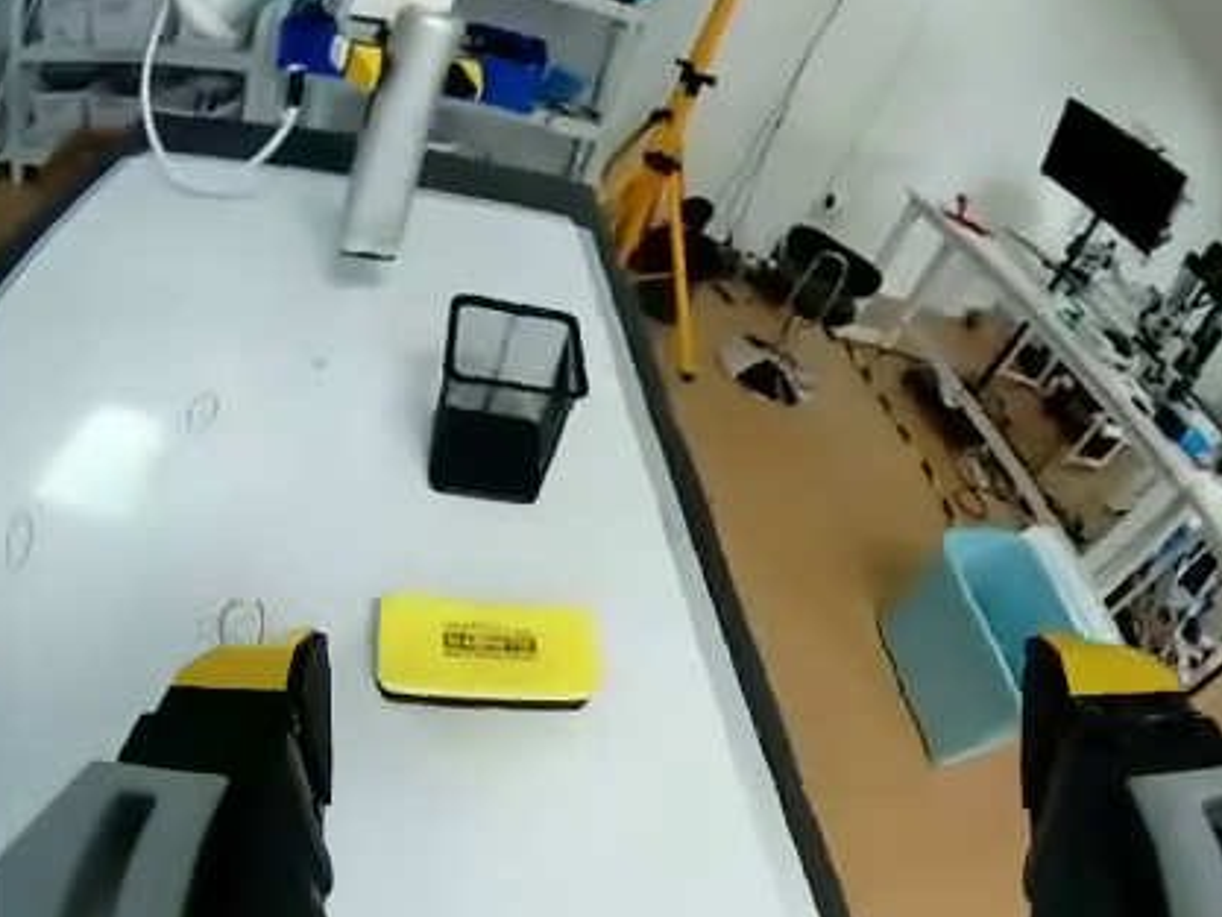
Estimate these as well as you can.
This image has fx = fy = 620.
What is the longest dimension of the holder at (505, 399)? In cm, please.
The maximum extent of the holder at (505, 399) is roughly 11.9 centimeters.
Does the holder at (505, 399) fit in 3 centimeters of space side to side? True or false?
false
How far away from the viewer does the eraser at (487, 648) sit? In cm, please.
In this image, the depth of the eraser at (487, 648) is roughly 26.3 centimeters.
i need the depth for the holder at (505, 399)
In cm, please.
The range from the camera to the holder at (505, 399) is 31.5 centimeters.
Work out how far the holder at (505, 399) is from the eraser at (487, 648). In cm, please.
The segment joining the holder at (505, 399) and the eraser at (487, 648) has a length of 12.8 centimeters.
